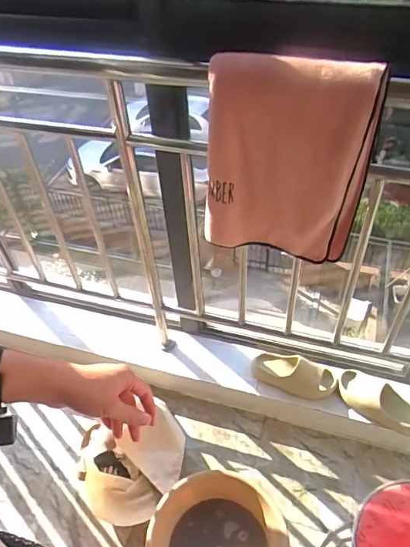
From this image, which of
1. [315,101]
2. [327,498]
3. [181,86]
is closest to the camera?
[315,101]

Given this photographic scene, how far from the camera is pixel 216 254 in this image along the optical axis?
1574mm

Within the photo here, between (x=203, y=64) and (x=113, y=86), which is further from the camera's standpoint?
(x=113, y=86)

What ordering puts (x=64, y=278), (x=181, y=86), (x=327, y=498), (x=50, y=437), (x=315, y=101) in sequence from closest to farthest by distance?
1. (x=315, y=101)
2. (x=181, y=86)
3. (x=327, y=498)
4. (x=50, y=437)
5. (x=64, y=278)

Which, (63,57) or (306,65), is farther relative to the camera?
(63,57)

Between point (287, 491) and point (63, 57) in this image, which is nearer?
point (63, 57)

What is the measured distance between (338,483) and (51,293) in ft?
3.986

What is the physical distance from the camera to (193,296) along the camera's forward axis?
1360 millimetres

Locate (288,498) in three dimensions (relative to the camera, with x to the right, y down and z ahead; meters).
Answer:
(0.247, 0.661, 1.316)

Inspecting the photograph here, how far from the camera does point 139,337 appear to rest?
161.3 cm

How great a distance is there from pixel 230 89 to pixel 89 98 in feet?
1.643

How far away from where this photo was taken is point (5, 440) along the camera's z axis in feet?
1.505

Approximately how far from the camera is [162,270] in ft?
6.501

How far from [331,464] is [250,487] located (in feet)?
0.950

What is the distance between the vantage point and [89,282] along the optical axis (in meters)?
1.818

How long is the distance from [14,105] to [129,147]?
0.460 metres

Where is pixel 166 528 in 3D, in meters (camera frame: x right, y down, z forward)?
(-0.103, 0.688, 1.203)

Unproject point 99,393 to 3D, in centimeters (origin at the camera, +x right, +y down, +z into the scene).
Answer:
(-11.5, 13.0, 48.5)

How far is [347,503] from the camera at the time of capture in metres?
1.284

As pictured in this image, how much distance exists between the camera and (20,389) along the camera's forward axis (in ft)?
1.513

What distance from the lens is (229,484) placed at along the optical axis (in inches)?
49.12

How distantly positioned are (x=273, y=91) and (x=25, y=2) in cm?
68.8

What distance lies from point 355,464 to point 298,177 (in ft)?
3.120
